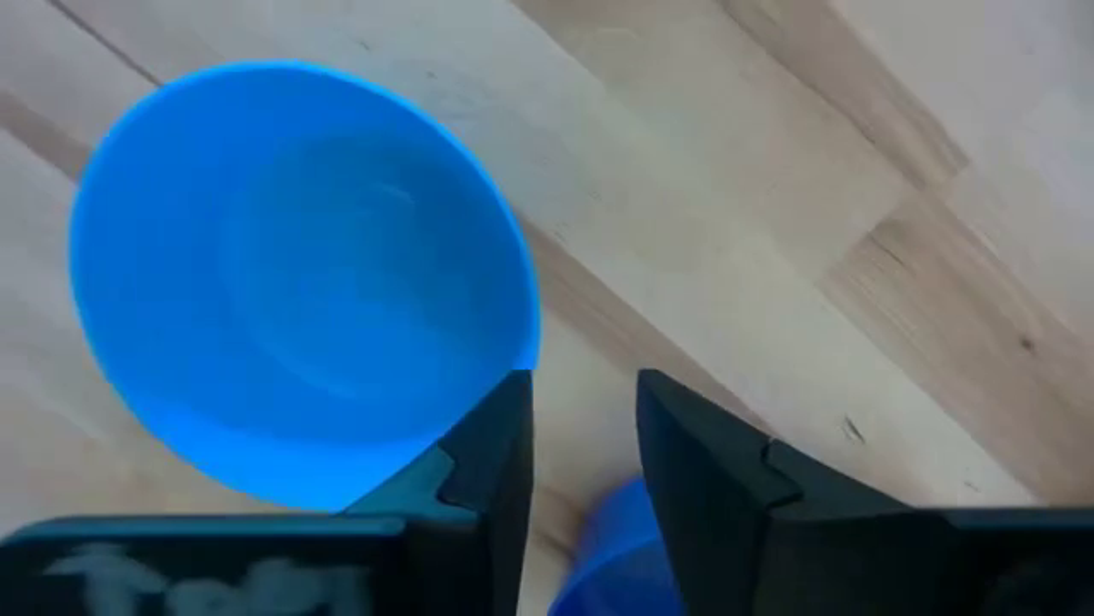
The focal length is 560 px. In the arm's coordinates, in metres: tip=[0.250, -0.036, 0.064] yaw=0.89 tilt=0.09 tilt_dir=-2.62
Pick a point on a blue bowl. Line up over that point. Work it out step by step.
Blue bowl: at (301, 264)
Spot straight below the gripper: (597, 287)
Error right in the image ≈ -0.097 m
Error up in the image ≈ 0.006 m
Image right, in the arm's axes = (cos(yaw), sin(yaw)) = (cos(0.89), sin(0.89)) = (0.629, 0.777)
Image up, in the arm's axes = (-sin(yaw), cos(yaw)) = (-0.777, 0.629)
Move = error right × image right + error up × image up = -0.097 × (0.629, 0.777) + 0.006 × (-0.777, 0.629) = (-0.066, -0.072) m
Goal = tip + move = (0.250, -0.036) + (-0.066, -0.072) = (0.184, -0.108) m
Distance to move = √((-0.066)² + (-0.072)²) = 0.098 m
Lined up to begin with (within 0.02 m)? 0.098 ≥ 0.02, so no
